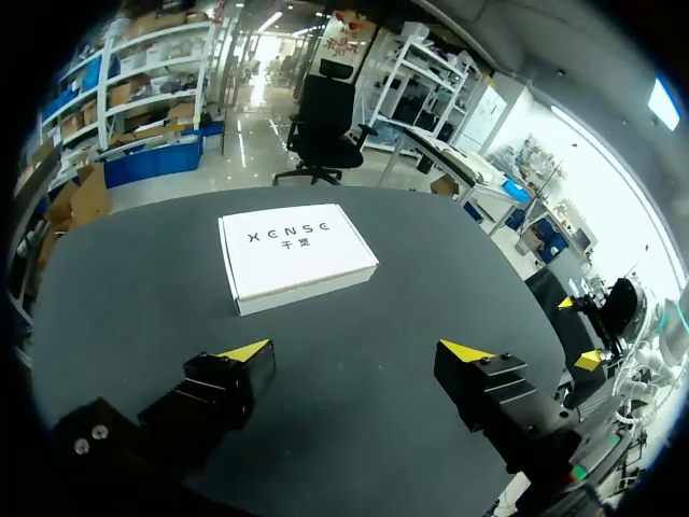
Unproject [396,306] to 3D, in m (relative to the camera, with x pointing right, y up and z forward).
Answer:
(0.065, -0.061, 0.340)

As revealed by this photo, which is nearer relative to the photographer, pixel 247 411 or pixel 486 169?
pixel 247 411

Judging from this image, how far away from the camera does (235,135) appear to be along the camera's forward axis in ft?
6.962

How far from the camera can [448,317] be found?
36.1 centimetres

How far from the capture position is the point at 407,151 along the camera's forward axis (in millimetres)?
3106

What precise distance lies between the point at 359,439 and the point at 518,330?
42.9cm

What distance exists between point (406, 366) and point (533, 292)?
0.973 metres

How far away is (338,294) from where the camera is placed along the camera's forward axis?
0.319m

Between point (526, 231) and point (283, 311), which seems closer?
point (283, 311)

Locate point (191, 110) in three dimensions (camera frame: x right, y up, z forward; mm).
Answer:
(-1553, 1484, 1335)

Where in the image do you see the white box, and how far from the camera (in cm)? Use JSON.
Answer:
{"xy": [296, 255], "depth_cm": 29.4}

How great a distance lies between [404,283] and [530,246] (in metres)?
3.720

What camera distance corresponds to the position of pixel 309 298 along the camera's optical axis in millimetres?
299

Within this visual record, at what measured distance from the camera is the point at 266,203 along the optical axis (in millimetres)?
393

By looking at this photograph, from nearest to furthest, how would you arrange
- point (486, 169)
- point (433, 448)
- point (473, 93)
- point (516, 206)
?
1. point (433, 448)
2. point (486, 169)
3. point (516, 206)
4. point (473, 93)

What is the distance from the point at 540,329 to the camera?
44.4 centimetres

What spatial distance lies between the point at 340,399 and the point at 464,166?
1379 mm

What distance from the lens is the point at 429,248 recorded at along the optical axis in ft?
1.546
